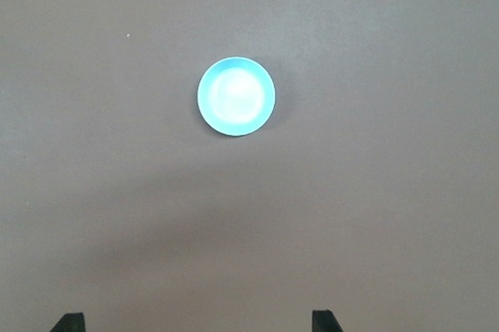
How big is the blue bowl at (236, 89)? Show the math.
True size ~ 12.3 cm
Edge pixels: (236, 56), (236, 135)
Size in the image = 135 - 56 = 79 px
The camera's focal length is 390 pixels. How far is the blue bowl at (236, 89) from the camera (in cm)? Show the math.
Depth = focal length * true size / size in the image = 390 * 12.3 / 79 = 60.7 cm
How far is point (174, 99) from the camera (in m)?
0.64
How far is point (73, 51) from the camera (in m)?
0.63
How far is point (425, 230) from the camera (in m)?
0.67
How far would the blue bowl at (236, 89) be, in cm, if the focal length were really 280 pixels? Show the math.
Depth = focal length * true size / size in the image = 280 * 12.3 / 79 = 43.6 cm
